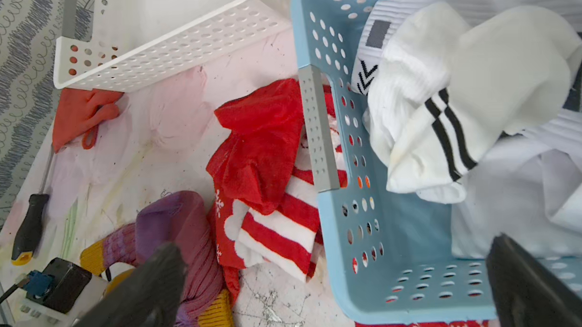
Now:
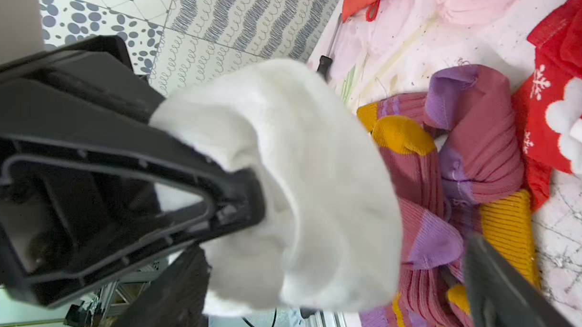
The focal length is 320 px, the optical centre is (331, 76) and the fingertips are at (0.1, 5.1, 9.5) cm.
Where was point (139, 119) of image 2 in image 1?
out of view
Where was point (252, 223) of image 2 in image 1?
out of view
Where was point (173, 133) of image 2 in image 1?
out of view
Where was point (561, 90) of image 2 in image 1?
[230, 207]
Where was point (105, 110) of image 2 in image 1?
out of view
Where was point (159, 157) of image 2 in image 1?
out of view
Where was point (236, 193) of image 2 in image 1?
out of view
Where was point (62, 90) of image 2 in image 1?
out of view
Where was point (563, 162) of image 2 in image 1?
[239, 261]
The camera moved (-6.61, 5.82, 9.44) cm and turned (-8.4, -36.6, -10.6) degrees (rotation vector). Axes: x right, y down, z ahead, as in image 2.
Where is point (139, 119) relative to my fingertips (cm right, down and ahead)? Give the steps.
In image 1: out of view, so can't triangulate
Estimated depth ≈ 9.9 cm
Right of the camera = (x - centre x) · depth / focal length = (139 - 331) · 9.9 / 320 = -5.9 cm
Down from the camera = (y - centre y) · depth / focal length = (119 - 76) · 9.9 / 320 = 1.3 cm
From the fingertips = (right, down, depth) - fingertips = (-5.9, 1.3, 9.9) - (0.1, 5.1, 9.5) = (-6.0, -3.8, 0.4) cm
Between the fingers? no
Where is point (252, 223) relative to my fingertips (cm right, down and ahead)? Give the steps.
In image 1: out of view, so can't triangulate
Estimated depth ≈ 8.8 cm
Right of the camera ≈ -2.2 cm
Down from the camera ≈ 3.8 cm
From the fingertips = (right, down, depth) - fingertips = (-2.2, 3.8, 8.8) - (0.1, 5.1, 9.5) = (-2.3, -1.3, -0.7) cm
Between the fingers? maybe
